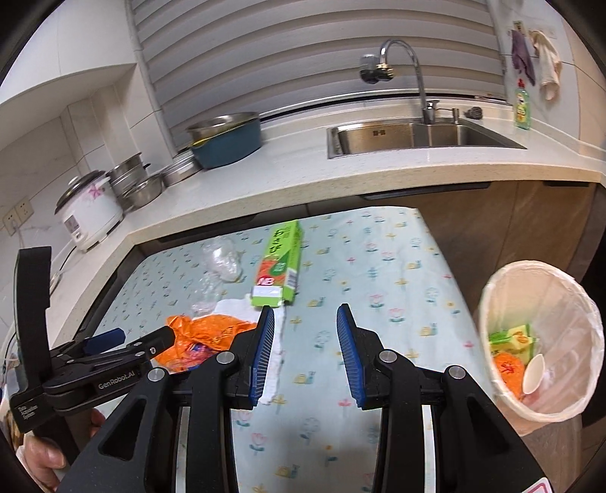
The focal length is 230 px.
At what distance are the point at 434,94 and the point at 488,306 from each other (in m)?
0.956

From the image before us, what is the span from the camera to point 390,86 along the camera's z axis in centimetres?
73.4

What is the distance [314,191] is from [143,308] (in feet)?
1.311

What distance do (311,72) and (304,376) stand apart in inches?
38.97

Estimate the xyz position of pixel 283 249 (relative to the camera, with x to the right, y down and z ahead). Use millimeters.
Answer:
(-31, -8, 344)

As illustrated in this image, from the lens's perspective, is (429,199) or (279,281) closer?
(279,281)

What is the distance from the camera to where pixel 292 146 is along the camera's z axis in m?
0.671

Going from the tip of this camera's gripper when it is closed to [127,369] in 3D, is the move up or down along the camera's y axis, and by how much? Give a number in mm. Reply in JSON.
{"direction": "down", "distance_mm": 35}

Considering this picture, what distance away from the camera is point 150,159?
0.943 m

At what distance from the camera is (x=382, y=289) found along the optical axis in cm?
27.0

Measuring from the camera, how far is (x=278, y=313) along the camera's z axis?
0.907 ft

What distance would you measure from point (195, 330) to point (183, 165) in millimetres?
721

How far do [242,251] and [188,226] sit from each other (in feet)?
0.590

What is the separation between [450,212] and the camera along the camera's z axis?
0.430m

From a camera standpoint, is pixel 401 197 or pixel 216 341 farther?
pixel 401 197

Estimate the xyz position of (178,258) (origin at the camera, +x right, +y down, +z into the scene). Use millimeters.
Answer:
(-285, 7, 477)

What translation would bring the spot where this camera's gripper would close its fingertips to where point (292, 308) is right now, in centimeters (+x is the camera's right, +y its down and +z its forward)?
(-1.5, 3.0, 15.6)

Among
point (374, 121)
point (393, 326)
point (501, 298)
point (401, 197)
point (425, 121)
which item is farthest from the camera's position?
point (374, 121)

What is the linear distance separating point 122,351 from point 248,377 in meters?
0.108

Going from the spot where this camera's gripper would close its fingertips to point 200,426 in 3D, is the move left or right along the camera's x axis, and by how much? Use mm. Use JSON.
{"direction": "left", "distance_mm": 29}

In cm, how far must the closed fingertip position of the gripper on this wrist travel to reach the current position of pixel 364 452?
13.7

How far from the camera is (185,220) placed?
0.480 meters

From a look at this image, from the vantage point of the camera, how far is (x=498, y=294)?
0.876 feet

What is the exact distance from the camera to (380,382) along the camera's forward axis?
68 mm

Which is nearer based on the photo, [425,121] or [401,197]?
[401,197]

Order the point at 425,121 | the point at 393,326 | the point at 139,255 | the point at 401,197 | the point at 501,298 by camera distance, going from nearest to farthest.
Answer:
1. the point at 393,326
2. the point at 501,298
3. the point at 401,197
4. the point at 139,255
5. the point at 425,121

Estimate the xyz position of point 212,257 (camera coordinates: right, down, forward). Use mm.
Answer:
(-142, 4, 346)
